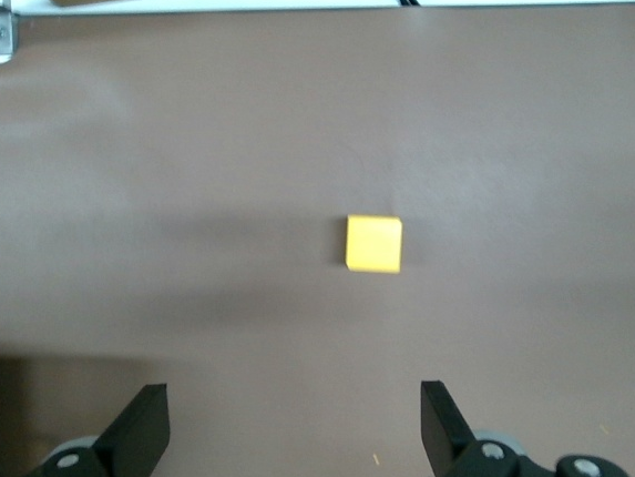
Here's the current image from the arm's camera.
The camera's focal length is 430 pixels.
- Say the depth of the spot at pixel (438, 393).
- Depth: 13.6 centimetres.
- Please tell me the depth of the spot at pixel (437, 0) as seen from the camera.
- Roughly 43.2 centimetres from the viewpoint.
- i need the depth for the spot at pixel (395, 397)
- Roughly 46.2 centimetres.
